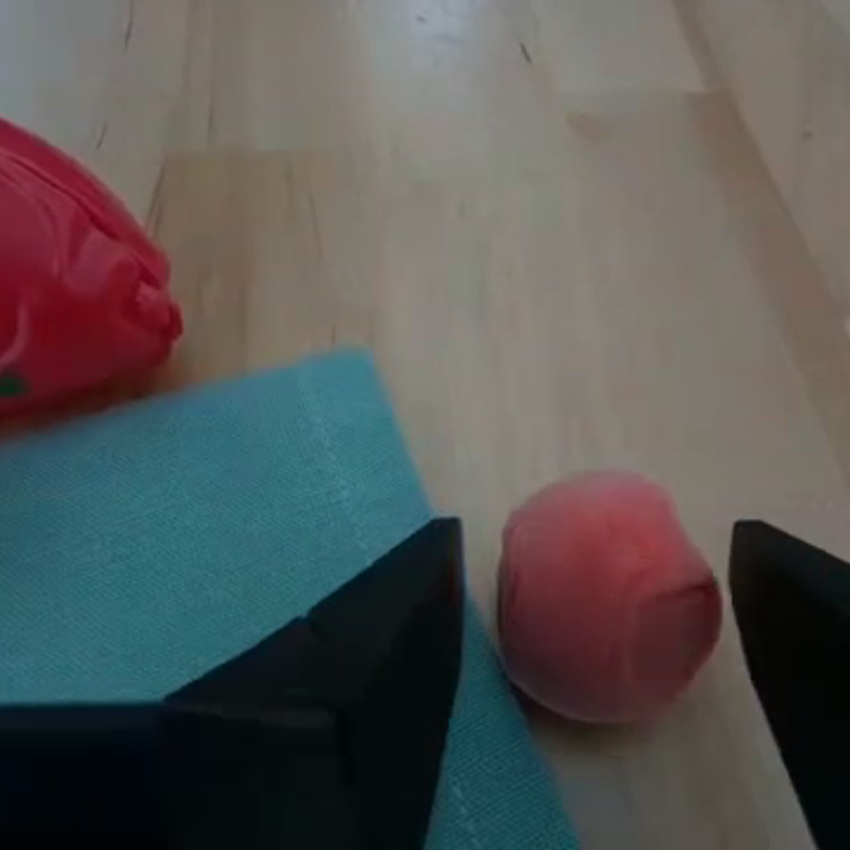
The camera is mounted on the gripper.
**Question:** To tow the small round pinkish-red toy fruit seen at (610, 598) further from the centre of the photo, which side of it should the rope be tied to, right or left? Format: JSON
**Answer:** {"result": "right"}

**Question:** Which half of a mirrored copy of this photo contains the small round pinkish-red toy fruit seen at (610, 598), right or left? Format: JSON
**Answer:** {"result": "left"}

